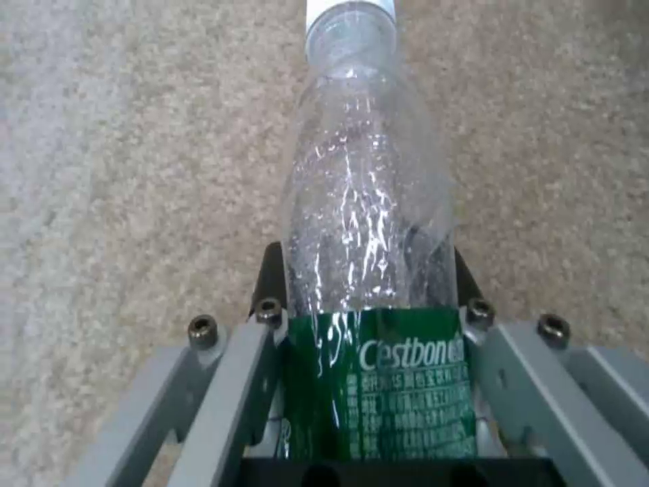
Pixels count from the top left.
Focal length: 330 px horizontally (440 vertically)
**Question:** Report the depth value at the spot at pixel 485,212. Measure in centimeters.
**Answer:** Somewhere near 13.2cm.

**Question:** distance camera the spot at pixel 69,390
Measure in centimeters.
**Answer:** It's about 13.3cm away.

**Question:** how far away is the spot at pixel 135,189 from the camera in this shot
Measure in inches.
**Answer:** Close to 6.2in.

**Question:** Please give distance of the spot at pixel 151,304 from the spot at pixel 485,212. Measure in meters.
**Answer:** 0.142m

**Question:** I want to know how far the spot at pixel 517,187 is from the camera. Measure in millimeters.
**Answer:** 133mm from the camera.

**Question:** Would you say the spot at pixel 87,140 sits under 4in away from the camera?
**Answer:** no

